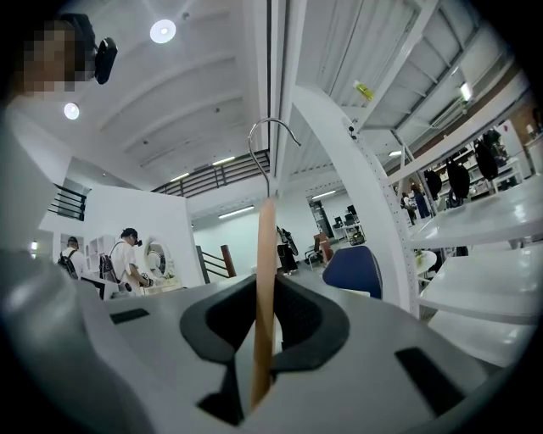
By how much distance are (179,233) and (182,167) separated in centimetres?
623.2

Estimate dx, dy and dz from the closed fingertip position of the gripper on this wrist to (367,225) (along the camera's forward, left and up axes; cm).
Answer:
(68.9, -71.5, -3.9)

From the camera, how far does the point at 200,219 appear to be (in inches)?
172.67

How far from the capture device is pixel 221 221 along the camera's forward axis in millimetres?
4407

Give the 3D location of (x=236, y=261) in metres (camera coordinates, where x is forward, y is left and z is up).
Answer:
(4.128, 1.162, -1.651)

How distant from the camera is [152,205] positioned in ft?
5.230

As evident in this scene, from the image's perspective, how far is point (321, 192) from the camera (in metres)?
5.705

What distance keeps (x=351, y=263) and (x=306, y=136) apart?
226.1 centimetres

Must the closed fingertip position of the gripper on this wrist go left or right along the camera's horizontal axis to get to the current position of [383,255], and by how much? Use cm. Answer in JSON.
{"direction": "right", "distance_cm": 80.4}

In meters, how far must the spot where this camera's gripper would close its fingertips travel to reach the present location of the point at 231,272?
3.265

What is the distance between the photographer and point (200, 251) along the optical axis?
5.802 ft

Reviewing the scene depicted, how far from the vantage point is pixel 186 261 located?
1514mm

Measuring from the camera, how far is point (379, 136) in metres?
2.540

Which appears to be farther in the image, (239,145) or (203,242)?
(239,145)

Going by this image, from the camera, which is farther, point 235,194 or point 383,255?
point 235,194

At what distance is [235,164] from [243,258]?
3033 mm

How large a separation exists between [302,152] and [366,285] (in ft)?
8.789

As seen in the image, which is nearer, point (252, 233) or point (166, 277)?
point (166, 277)

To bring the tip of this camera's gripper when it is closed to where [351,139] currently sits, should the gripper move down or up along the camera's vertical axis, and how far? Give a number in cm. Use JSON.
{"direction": "up", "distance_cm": 58.9}

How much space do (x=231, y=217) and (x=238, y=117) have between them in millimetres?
4102

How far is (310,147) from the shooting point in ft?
8.213

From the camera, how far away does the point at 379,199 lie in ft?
2.213

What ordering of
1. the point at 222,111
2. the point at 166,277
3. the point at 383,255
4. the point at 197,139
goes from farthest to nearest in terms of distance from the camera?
1. the point at 197,139
2. the point at 222,111
3. the point at 166,277
4. the point at 383,255

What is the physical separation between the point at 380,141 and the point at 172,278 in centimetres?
561.5

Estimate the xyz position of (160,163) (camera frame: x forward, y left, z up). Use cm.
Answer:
(496.5, 544.9, 249.5)

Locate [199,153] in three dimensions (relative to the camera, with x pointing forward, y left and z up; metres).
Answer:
(5.530, 3.495, 2.992)

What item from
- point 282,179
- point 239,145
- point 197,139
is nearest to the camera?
point 282,179
